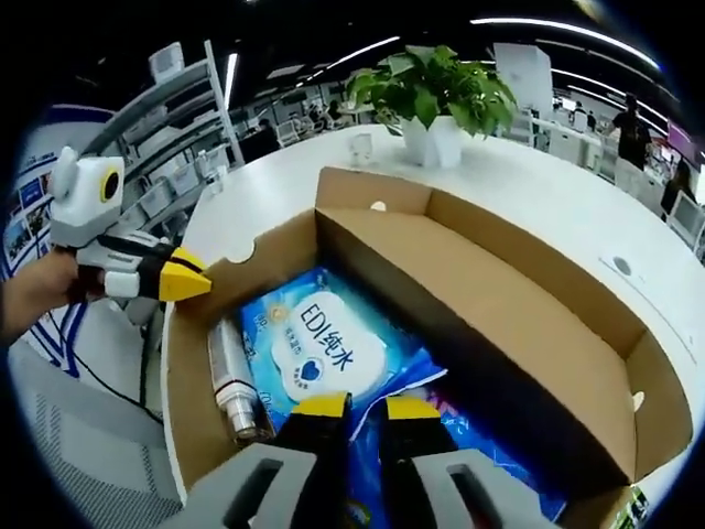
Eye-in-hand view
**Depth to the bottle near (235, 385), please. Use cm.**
~13.7 centimetres

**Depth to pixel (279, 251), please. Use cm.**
~19.7 centimetres

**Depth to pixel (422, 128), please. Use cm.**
~40.8 centimetres

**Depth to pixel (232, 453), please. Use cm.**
~10.4 centimetres

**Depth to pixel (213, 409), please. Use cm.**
~12.1 centimetres

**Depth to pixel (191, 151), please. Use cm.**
~371.9 centimetres

